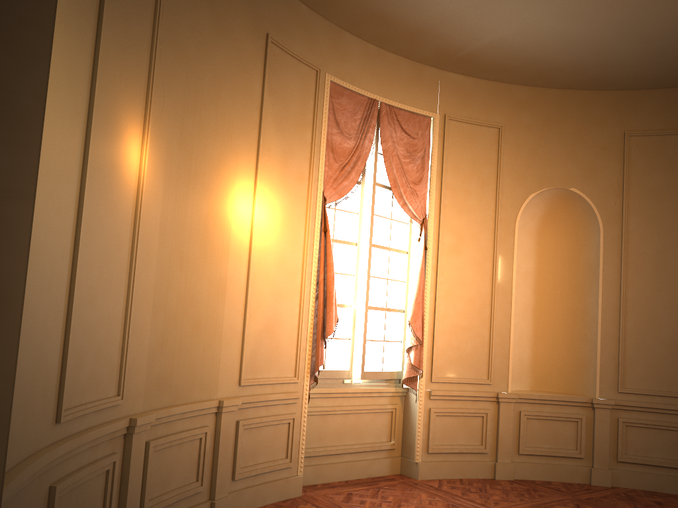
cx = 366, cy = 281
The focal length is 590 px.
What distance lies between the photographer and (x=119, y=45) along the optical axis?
2.96 metres

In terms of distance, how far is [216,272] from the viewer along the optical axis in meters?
4.23

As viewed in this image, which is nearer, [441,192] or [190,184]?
[190,184]

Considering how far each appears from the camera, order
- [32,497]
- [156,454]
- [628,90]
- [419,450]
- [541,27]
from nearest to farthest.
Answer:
[32,497]
[156,454]
[541,27]
[419,450]
[628,90]

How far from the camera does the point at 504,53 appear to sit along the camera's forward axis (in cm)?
582

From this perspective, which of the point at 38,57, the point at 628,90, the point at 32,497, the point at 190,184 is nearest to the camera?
the point at 38,57

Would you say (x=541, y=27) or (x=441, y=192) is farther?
(x=441, y=192)

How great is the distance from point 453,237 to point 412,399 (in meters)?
1.74

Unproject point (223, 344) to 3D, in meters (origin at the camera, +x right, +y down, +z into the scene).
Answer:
(-1.05, 0.46, 4.32)

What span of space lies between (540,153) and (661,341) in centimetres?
237

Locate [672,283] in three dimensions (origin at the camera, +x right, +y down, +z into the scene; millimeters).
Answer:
(3203, 25, 6141)

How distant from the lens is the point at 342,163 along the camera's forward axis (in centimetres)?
544

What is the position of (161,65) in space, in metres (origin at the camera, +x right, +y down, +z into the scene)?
(-1.22, -1.29, 3.49)

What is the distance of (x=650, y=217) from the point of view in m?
6.27

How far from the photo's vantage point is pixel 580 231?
6680 millimetres

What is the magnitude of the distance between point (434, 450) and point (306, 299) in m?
2.11

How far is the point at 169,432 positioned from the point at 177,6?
269 cm

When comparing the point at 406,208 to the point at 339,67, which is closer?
the point at 339,67

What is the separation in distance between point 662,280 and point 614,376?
1.12 metres

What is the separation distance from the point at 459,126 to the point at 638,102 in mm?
2007

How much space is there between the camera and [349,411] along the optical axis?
571 cm

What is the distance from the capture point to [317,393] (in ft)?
18.0

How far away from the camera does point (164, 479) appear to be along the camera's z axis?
374cm
